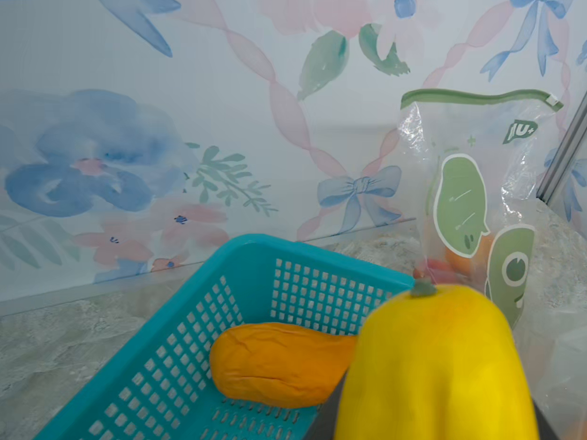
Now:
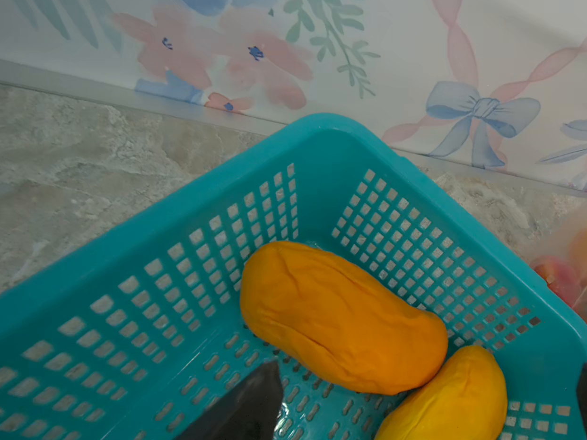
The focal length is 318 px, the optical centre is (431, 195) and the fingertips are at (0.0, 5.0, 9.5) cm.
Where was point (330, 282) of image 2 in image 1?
[270, 337]
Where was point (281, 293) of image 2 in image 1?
[237, 356]
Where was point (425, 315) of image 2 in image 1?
[348, 335]
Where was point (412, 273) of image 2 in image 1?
[333, 314]
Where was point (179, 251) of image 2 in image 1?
[151, 364]
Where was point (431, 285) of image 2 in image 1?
[347, 315]
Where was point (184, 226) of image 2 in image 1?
[151, 346]
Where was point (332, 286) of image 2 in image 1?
[272, 339]
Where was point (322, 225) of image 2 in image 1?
[262, 312]
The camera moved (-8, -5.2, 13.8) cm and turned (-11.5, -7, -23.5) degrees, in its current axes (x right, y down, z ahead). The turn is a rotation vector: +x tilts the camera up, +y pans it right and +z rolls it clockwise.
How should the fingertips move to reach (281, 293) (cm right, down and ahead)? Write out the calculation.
Match in image 1: (237, 356)
Lens distortion: small, but non-square pixels can throw off triangulation
Estimated depth ≈ 19.4 cm
Right of the camera ≈ -9.1 cm
Down from the camera ≈ 5.6 cm
From the fingertips = (right, down, depth) − fingertips = (-9.1, 5.6, 19.4) − (0.0, 5.0, 9.5) = (-9.1, 0.6, 9.9) cm
Between the fingers? no
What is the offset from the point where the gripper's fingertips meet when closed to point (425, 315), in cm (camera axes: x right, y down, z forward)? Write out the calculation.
Match in image 1: (348, 335)
Lens distortion: small
Without the rotation = (348, 335) rotated by (11.5, 7, 23.5) degrees = (359, 230)
Shift in y = 230 − 315 = -85 px
Pixels from centre = 230 − 195 = 35 px
Depth = (focal length × move down − pixels from centre × move ahead) / shift = (318 × (-5.2) − 35 × 13.8) / (-85) = (-1653.6 − 483) / (-85) = -2136.6 / (-85) = 25.1 cm
Right of the camera ≈ -0.4 cm
Down from the camera ≈ 8.9 cm
From the fingertips = (right, down, depth) − fingertips = (-0.4, 8.9, 25.1) − (0.0, 5.0, 9.5) = (-0.4, 3.9, 15.6) cm
Between the fingers? no
